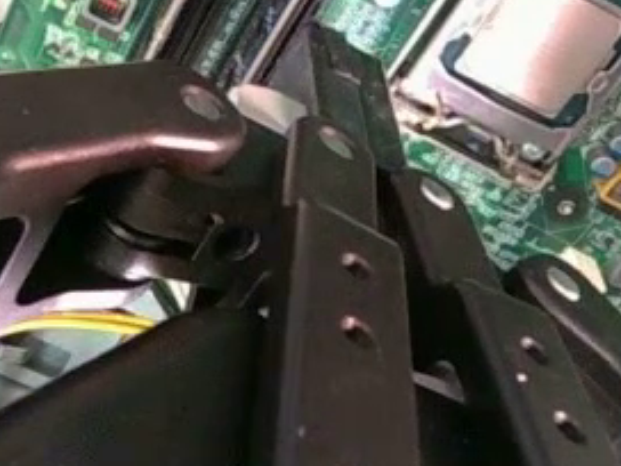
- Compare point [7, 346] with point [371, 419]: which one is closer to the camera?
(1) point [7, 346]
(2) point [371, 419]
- (2) point [371, 419]
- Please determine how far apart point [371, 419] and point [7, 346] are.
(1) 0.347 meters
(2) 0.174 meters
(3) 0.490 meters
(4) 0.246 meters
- (4) 0.246 meters
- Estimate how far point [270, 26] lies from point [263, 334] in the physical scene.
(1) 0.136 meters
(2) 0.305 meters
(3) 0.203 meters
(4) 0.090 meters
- (1) 0.136 meters
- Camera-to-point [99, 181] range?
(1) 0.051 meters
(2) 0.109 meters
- (2) 0.109 meters
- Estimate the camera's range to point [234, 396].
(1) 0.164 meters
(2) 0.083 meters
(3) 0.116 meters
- (2) 0.083 meters
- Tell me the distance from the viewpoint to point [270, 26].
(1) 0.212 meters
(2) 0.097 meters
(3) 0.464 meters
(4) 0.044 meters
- (1) 0.212 meters
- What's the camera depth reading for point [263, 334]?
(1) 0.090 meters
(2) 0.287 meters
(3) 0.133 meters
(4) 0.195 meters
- (1) 0.090 meters
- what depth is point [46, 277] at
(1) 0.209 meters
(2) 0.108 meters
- (2) 0.108 meters
